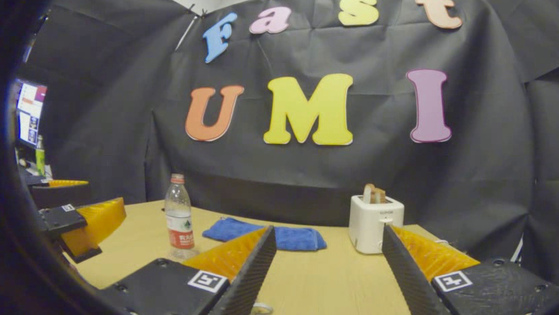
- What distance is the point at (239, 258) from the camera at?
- ~0.118 m
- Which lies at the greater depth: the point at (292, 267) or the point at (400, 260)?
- The point at (292, 267)
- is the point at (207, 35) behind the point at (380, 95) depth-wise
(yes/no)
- Yes
